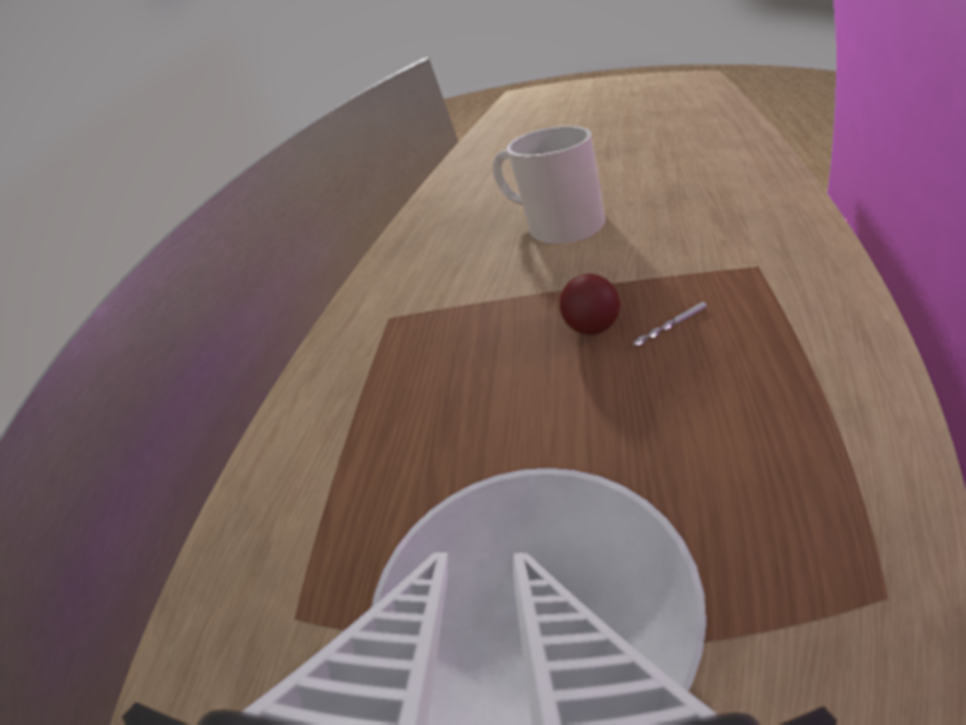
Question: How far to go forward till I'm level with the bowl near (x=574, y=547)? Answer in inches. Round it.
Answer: Around 2 in forward.

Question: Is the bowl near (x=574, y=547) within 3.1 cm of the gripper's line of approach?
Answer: no

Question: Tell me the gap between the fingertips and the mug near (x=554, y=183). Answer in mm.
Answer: Around 314 mm, I'd say.

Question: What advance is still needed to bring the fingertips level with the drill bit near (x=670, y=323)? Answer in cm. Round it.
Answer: Roughly 15 cm.

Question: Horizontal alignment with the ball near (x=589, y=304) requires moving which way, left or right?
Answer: For the ball near (x=589, y=304), it's right.

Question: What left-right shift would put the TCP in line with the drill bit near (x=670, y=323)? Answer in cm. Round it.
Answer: Probably 13 cm to the right.

